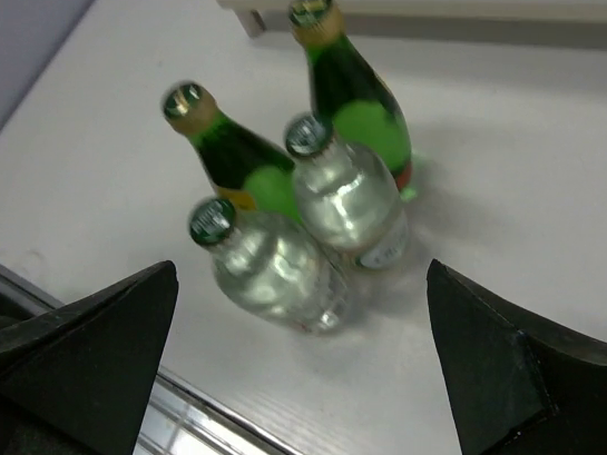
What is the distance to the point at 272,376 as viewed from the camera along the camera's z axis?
0.35 m

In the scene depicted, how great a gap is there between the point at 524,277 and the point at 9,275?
1.782 ft

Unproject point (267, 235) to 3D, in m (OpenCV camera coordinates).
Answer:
(-0.020, 0.004, 0.244)

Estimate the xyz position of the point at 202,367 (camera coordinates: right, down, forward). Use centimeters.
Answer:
(-8.7, 12.0, 37.9)

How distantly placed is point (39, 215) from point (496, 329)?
1.898 feet

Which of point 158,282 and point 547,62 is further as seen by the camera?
point 547,62

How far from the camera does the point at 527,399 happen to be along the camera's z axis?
0.256ft

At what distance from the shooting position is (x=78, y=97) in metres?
0.61

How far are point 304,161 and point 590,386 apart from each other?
178 mm

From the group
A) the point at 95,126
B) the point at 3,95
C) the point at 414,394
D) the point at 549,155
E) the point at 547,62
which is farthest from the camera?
the point at 3,95

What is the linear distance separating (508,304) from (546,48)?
1.215ft

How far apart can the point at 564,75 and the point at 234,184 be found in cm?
29.9

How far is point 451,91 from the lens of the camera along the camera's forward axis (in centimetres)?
39.8

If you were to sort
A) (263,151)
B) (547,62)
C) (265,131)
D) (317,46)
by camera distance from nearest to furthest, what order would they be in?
(317,46) < (263,151) < (547,62) < (265,131)

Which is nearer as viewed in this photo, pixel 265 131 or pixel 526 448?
pixel 526 448

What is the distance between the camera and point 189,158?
0.48 meters

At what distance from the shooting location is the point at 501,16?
34.9 centimetres

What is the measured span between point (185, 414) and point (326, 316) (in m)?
0.16

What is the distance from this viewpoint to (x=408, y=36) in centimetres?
44.3

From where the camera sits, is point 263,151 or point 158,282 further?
point 263,151

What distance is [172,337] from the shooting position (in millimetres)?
402

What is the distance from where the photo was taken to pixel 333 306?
0.31 m

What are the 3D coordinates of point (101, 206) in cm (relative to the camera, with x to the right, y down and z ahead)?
(-23.1, -2.4, 50.5)
